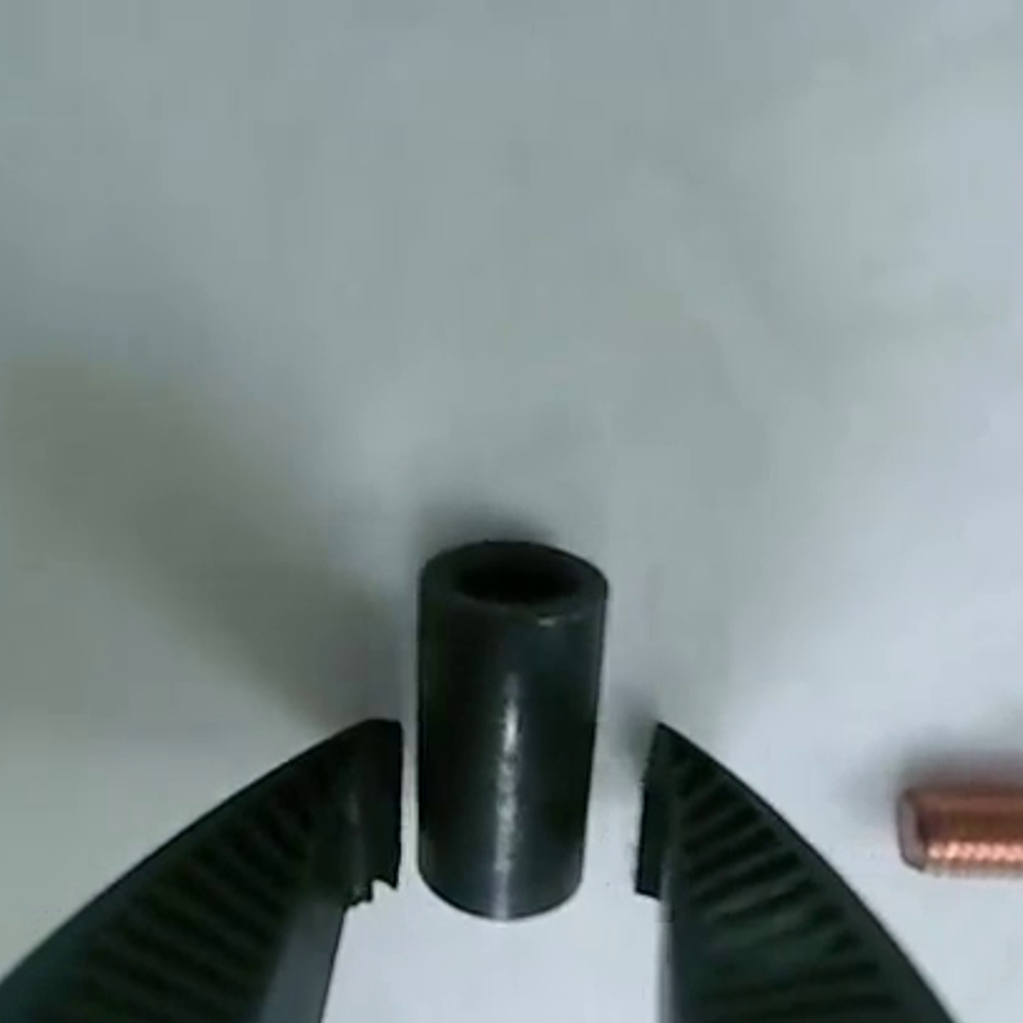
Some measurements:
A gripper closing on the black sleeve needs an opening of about 1.9 centimetres.
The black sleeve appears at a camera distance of 11.0 centimetres.
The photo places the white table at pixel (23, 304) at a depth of 10.5 centimetres.
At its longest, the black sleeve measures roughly 4.1 centimetres.
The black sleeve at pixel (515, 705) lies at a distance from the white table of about 5.9 centimetres.
